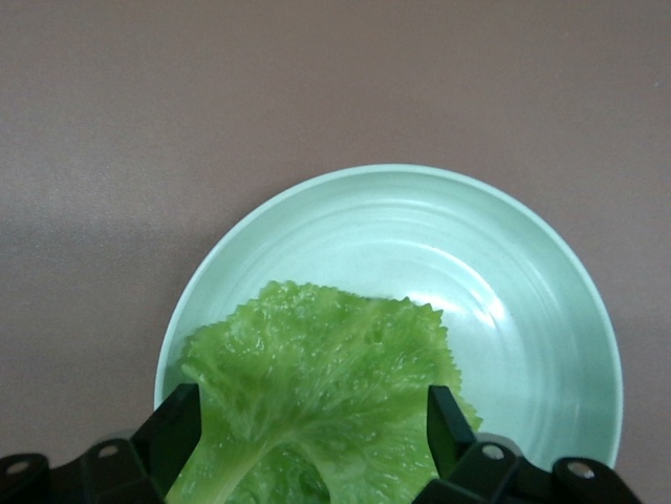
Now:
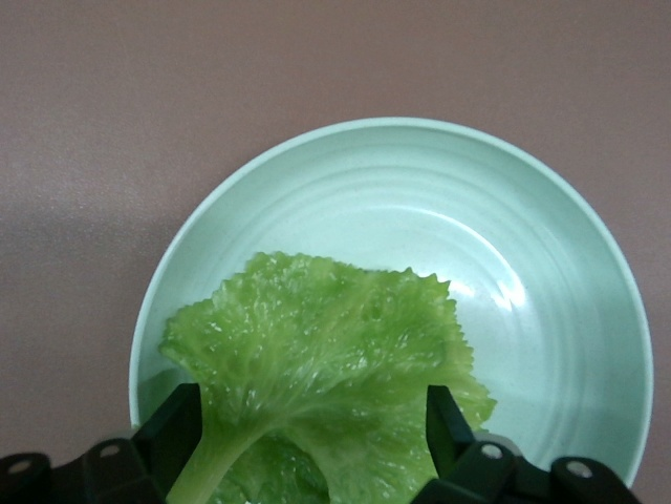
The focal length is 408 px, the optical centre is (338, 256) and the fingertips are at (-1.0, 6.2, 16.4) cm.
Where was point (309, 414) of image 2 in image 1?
[315, 430]
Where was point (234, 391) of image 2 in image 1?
[246, 407]
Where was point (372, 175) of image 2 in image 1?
[374, 212]
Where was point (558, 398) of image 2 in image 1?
[540, 413]
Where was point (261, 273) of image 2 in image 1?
[273, 300]
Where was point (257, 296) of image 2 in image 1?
[268, 321]
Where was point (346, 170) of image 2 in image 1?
[350, 208]
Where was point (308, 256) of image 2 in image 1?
[316, 286]
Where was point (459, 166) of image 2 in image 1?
[452, 206]
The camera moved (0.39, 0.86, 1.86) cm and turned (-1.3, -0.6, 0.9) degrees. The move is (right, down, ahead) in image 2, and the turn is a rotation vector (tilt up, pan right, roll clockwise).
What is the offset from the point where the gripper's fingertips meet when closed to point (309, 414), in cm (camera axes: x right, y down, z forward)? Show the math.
Same point in image 1: (315, 430)
Lens distortion: small
With the camera's turn undone = (315, 430) rotated by (1.3, 0.6, -0.9) degrees = (322, 419)
Shift in x = 322 - 309 = 13 px
Pixels from centre = 322 - 338 = -16 px
Depth = (focal length × move right - pixels from centre × move ahead) / shift = (408 × 0.39 - (-16) × 1.86) / 13 = (159.12 - (-29.76)) / 13 = 188.88 / 13 = 14.5 cm
Right of the camera = (x - centre x) × depth / focal length = (309 - 338) × 14.5 / 408 = -1.0 cm
Down from the camera = (y - centre y) × depth / focal length = (414 - 256) × 14.5 / 408 = 5.6 cm
Offset = (right, down, depth) - fingertips = (-1.0, 5.6, 14.5) - (-1.0, 6.2, 16.4) = (0.0, -0.6, -1.9) cm
Between the fingers? yes
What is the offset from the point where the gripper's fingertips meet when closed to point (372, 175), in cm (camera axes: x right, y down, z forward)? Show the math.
Same point in image 1: (374, 212)
Lens distortion: small
With the camera's turn undone = (374, 212) rotated by (1.3, 0.6, -0.9) degrees = (378, 202)
Shift in y = 202 - 175 = 27 px
Pixels from centre = 202 - 256 = -54 px
Depth = (focal length × move down - pixels from centre × move ahead) / shift = (408 × 0.86 - (-54) × 1.86) / 27 = (350.88 - (-100.44)) / 27 = 451.32 / 27 = 16.7 cm
Right of the camera = (x - centre x) × depth / focal length = (372 - 338) × 16.7 / 408 = 1.4 cm
Down from the camera = (y - centre y) × depth / focal length = (175 - 256) × 16.7 / 408 = -3.3 cm
Offset = (right, down, depth) - fingertips = (1.4, -3.3, 16.7) - (-1.0, 6.2, 16.4) = (2.4, -9.5, 0.3) cm
Between the fingers? no
